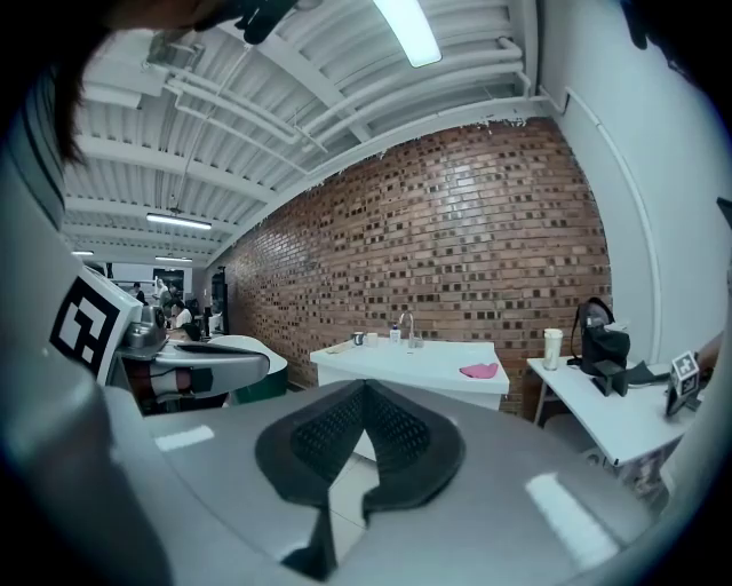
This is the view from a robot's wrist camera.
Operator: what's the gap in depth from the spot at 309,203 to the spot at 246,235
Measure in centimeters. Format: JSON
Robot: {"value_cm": 91}
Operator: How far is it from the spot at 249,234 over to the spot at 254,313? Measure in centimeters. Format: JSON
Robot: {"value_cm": 139}
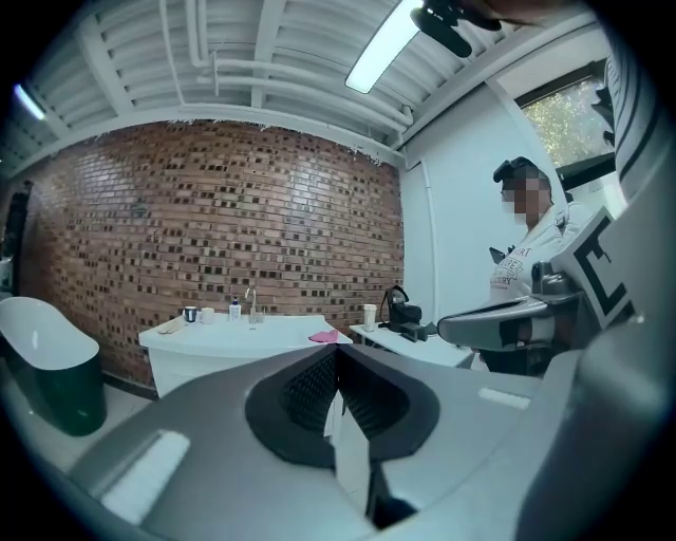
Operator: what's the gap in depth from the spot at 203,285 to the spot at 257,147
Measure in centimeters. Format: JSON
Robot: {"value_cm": 18}
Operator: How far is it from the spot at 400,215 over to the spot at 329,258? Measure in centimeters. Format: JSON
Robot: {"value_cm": 99}
